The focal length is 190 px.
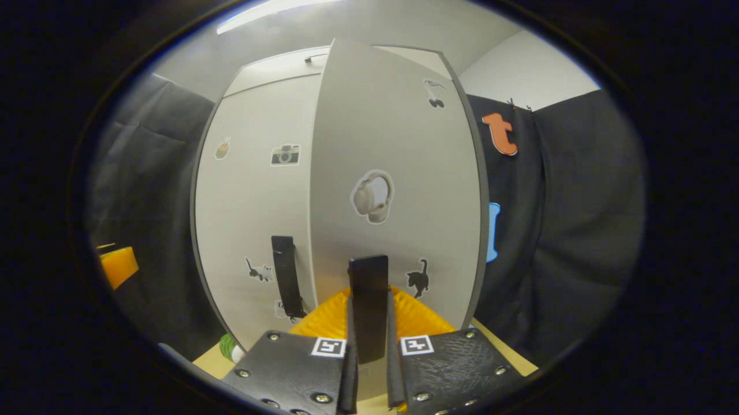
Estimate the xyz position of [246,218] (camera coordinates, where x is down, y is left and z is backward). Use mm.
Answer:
(12, 188, -237)

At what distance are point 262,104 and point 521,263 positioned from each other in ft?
4.131

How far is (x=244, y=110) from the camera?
24.0 centimetres

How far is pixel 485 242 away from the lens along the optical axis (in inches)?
10.42

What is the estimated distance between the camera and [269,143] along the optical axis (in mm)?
242

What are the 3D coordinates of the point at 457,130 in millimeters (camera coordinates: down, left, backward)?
(-163, -154, -270)

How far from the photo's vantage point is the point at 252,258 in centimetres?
23.7

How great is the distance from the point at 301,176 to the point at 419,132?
0.633ft

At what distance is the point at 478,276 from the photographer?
266mm

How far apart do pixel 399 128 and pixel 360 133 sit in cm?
6.3

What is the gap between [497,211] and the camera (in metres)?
0.721

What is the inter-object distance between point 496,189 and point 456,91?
629mm

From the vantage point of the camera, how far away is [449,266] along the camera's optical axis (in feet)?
0.859

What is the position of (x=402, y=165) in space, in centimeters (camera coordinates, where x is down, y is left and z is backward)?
(-7.4, -4.4, -24.7)

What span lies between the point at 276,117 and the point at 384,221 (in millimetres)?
262

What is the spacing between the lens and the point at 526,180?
68.9 centimetres

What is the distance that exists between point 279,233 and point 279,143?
0.156 meters

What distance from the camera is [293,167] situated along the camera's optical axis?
0.796 ft
